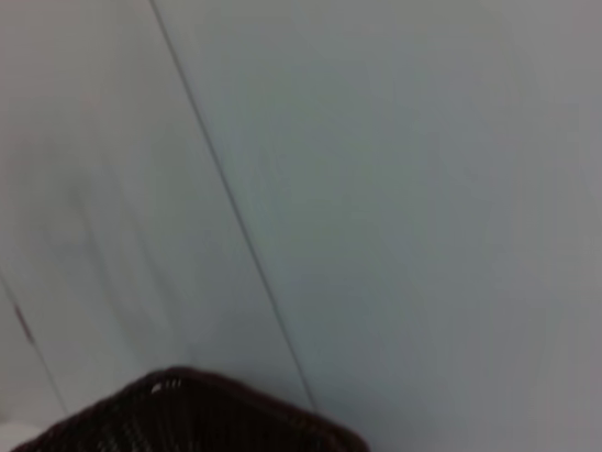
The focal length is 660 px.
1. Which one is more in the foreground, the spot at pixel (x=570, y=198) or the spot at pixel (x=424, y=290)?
the spot at pixel (x=570, y=198)
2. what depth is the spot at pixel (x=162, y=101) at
17.9 inches
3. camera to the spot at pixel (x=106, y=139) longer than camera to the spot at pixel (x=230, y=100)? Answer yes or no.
yes
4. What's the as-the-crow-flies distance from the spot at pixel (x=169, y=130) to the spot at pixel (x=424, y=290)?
8.2 inches
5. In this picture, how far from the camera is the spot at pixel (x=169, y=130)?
18.1 inches
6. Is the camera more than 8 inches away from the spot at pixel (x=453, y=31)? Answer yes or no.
yes
